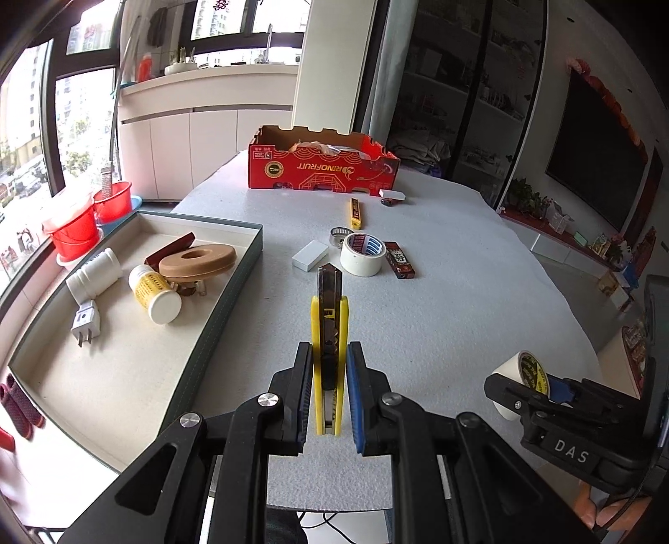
est. distance the small red box located at (399,260) to the red cardboard box located at (322,168) (m): 0.245
spatial distance the yellow stick located at (355,209) to the yellow utility knife located at (329,331) (m): 0.340
the white block located at (309,256) depth from viewpoint (m): 0.302
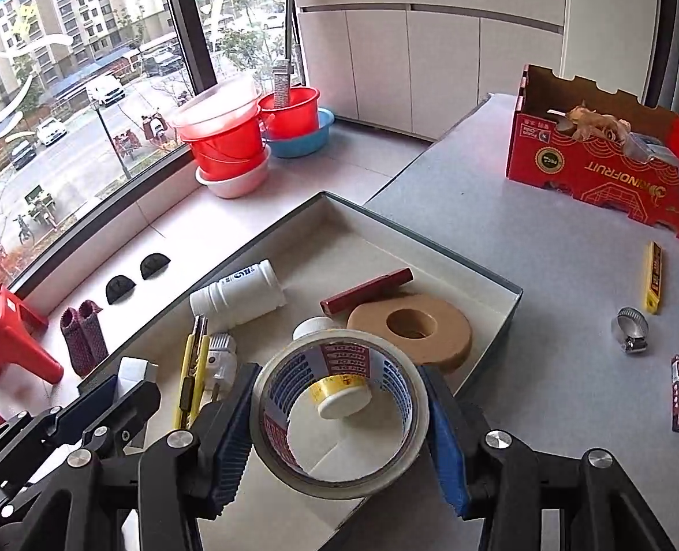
est. distance the grey table located at (568,254) to the red cardboard fruit box located at (620,168) (m): 0.127
spatial distance the red-and-blue printed core located at (340,419) to the metal hose clamp located at (631,329) (m): 0.245
the red cardboard fruit box located at (620,168) depth from viewpoint (m): 0.284
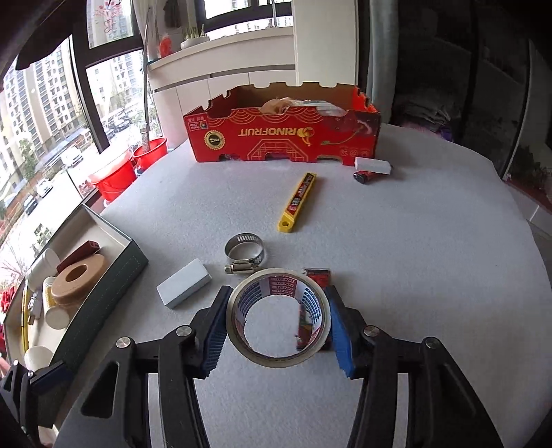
est. distance the tray located at (114,286) to the yellow cutter located at (298,202) (m): 0.214
spatial distance point (414,182) to the white tape roll located at (241,339) (m): 0.303
the white block located at (372,167) depth from viewpoint (m): 0.257
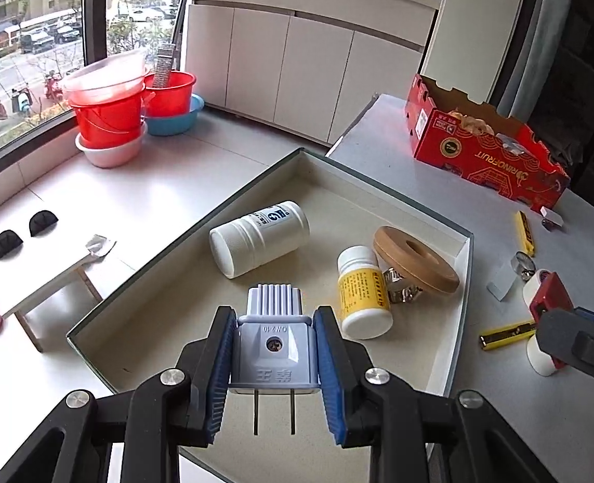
est. distance the metal clip located at (400,290) to the yellow-labelled bottle located at (361,292) (m): 0.056
spatial distance the grey plug adapter located at (274,347) to the white bottle located at (258,238) (m): 0.126
the metal clip located at (400,290) depth from viewpoint (m): 0.246
